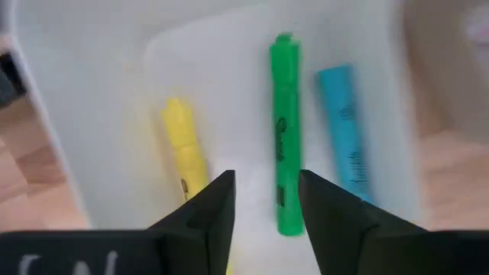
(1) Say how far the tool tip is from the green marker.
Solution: 1.7 inches
